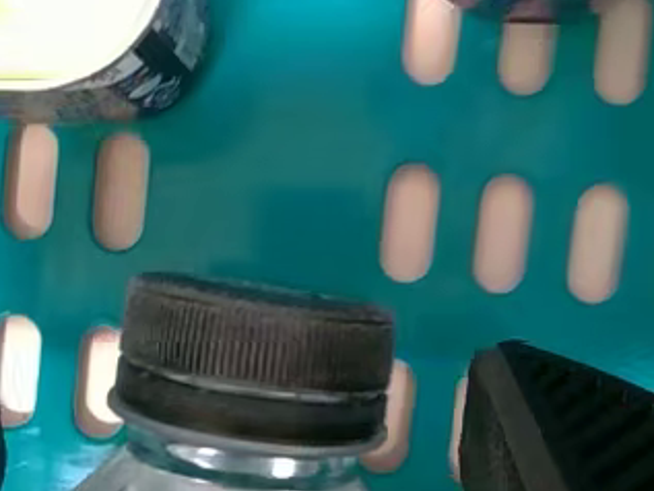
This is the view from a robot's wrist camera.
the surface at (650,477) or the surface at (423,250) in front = the surface at (650,477)
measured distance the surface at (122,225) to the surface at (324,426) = 71 millimeters
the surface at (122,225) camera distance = 156 millimeters
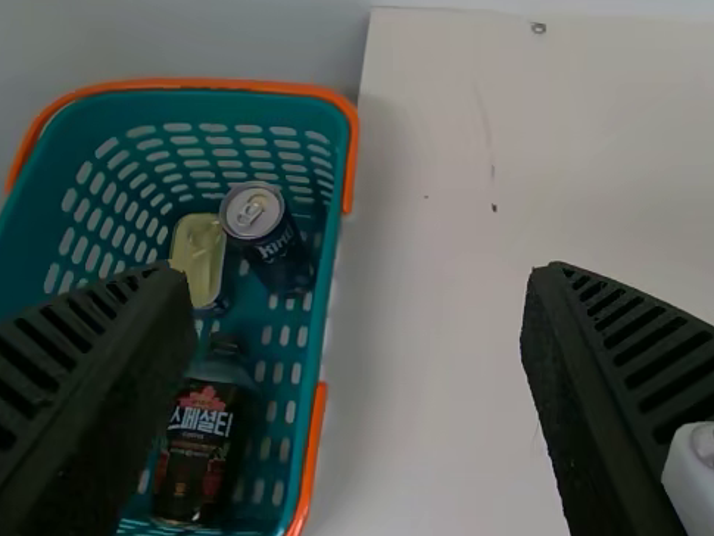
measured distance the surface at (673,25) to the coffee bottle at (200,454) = 589 millimeters
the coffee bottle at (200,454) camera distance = 500 millimeters
